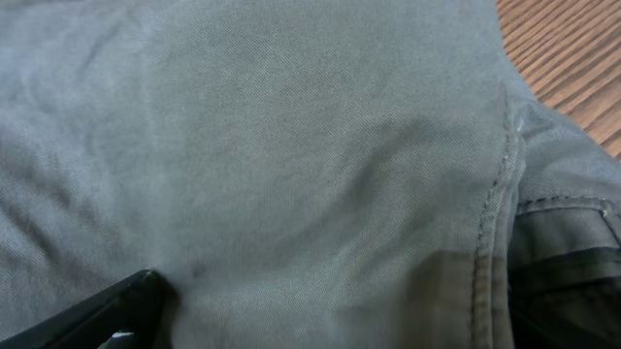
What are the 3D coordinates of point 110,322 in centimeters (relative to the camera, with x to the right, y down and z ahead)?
(-4.6, 3.4, 7.2)

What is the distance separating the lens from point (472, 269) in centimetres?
7.9

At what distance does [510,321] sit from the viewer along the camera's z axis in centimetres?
7.1

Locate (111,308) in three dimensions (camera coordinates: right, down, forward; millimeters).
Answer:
(-46, 31, 72)

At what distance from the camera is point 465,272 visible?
3.14 inches

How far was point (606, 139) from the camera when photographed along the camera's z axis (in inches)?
5.11

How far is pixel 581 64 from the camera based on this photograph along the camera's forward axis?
145 mm

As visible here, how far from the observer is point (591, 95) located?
0.455 ft

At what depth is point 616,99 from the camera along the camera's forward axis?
5.34 inches

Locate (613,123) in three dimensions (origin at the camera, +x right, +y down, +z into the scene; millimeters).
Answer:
(129, -21, 132)

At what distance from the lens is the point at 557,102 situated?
0.14 meters

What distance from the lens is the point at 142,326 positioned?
8.6cm
